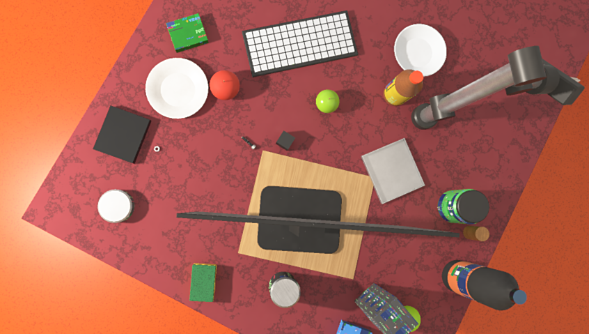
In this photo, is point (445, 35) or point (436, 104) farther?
point (445, 35)

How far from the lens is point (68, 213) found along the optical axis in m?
1.241

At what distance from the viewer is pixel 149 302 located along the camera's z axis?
6.668 feet

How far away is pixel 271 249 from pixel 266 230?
0.053 meters

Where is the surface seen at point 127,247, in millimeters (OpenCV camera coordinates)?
(-436, 210, 1247)

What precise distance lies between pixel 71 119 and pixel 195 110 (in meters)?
1.062

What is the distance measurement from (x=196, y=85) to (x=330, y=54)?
375 millimetres

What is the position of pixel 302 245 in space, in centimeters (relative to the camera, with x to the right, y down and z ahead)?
(2.1, 21.0, 127.4)

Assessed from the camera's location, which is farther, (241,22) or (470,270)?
(241,22)

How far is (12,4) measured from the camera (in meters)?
2.086

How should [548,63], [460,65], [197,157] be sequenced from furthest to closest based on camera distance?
1. [460,65]
2. [197,157]
3. [548,63]

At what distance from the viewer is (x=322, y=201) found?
1289 millimetres

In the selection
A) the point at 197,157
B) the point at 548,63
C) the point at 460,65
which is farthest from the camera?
the point at 460,65

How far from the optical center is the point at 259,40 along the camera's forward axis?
1.305 m

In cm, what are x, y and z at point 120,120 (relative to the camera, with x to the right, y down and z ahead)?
(-45.6, -12.2, 125.0)

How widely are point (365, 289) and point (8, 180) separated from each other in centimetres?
160.5

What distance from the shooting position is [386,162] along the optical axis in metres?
1.322

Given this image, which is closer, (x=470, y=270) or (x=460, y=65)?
(x=470, y=270)

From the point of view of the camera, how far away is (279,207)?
127.8cm

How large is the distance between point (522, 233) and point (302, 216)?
1.388m

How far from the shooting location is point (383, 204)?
4.312 feet

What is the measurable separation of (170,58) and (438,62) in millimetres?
738

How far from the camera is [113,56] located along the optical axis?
210.5 cm
